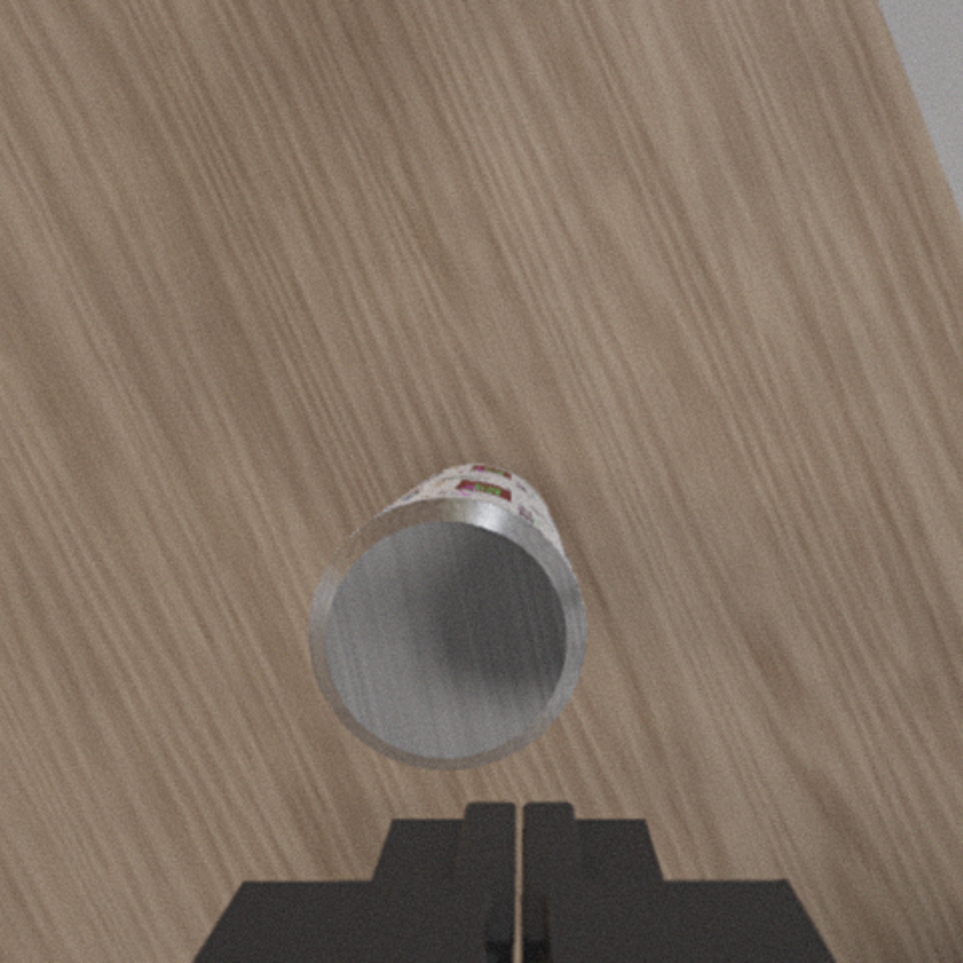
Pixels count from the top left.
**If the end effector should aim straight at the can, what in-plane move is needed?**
left 0.013 m, up 0.022 m

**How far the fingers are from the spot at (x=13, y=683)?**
roughly 0.256 m

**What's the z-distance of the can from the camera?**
roughly 0.169 m

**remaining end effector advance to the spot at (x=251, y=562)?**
roughly 0.192 m

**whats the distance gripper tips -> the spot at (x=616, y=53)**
roughly 0.265 m

